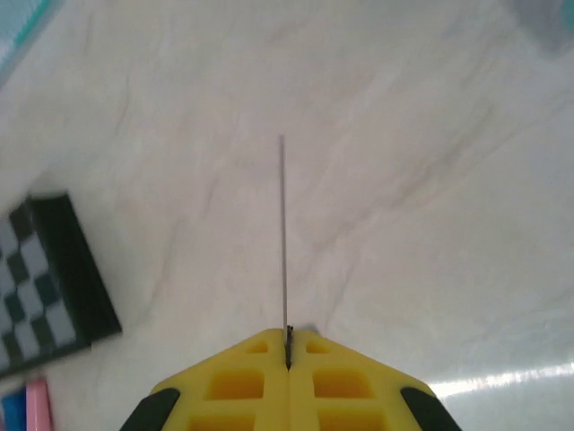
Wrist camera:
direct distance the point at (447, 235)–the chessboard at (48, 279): 0.398 metres
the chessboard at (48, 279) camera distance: 0.381 metres
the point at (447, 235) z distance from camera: 0.236 metres
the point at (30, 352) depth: 0.421 metres
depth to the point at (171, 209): 0.342 metres
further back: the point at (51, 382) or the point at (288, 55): The point at (51, 382)
